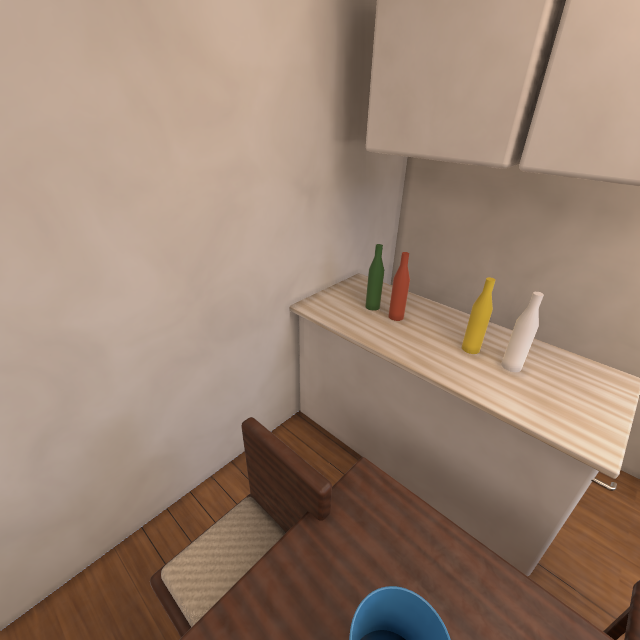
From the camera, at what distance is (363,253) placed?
7.588 feet

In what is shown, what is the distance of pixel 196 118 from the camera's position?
1.247 metres

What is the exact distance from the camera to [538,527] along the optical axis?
146.3cm

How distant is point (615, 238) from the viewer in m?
1.724

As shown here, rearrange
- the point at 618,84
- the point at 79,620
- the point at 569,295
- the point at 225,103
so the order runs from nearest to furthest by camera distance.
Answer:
the point at 618,84, the point at 225,103, the point at 79,620, the point at 569,295

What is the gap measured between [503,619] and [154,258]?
145.5 centimetres

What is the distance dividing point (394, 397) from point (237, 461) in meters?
1.008

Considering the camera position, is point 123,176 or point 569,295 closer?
point 123,176

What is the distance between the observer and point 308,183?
1741mm

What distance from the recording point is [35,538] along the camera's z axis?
4.547 ft

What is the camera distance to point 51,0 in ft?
2.920

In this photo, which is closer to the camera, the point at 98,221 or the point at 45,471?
the point at 98,221

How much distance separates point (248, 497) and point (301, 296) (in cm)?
105.1

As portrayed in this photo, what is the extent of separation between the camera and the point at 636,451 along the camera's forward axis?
2.006m

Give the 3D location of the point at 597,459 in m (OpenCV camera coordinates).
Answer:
(0.886, 0.446, 1.160)

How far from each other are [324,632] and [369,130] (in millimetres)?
1694

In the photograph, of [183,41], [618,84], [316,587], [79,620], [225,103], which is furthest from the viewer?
[79,620]

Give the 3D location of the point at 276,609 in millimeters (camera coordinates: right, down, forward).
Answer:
(-101, 672, 843)

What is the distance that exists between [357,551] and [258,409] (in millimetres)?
1248

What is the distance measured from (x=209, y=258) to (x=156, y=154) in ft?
1.392

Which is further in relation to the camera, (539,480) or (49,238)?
(539,480)

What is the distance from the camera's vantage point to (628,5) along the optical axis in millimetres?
931

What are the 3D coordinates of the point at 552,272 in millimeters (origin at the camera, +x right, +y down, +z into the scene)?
(1255, -256, 1960)
